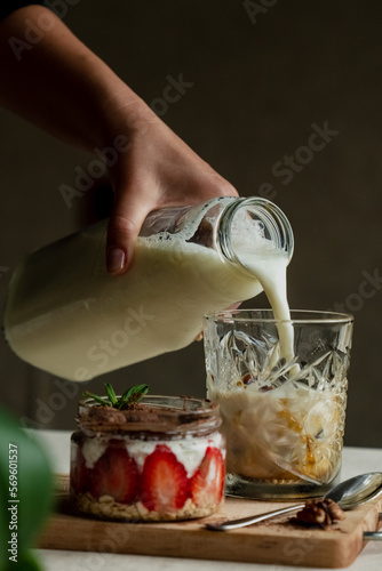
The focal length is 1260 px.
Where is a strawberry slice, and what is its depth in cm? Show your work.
Pixel: (164, 481)
Opposite edges: (161, 444), (166, 511)
Size in pixels = sqrt((166 - 161)**2 + (511 - 444)**2) = 67 px
Actual size ~ 3.4 cm
Depth = focal length * actual size / size in pixels = 1260 * 3.4 / 67 = 63.9 cm
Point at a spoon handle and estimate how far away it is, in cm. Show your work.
Pixel: (252, 519)
Opposite edges: (208, 529), (303, 506)
Size in pixels = sqrt((303 - 208)**2 + (529 - 506)**2) = 98 px
Actual size ~ 4.9 cm
Depth = focal length * actual size / size in pixels = 1260 * 4.9 / 98 = 63.0 cm
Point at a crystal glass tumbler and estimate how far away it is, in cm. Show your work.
Pixel: (279, 399)
Opposite edges: (268, 310), (286, 497)
Size in pixels = sqrt((286 - 268)**2 + (497 - 310)**2) = 188 px
Actual size ~ 11.0 cm
Depth = focal length * actual size / size in pixels = 1260 * 11.0 / 188 = 73.7 cm
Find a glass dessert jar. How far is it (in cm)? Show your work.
Pixel: (149, 459)
Opposite edges: (71, 465), (224, 453)
Size in pixels = sqrt((224 - 71)**2 + (465 - 453)**2) = 153 px
Actual size ~ 8.0 cm
Depth = focal length * actual size / size in pixels = 1260 * 8.0 / 153 = 65.9 cm
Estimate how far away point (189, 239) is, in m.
0.752
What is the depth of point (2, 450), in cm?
33.4
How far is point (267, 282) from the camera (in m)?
0.740
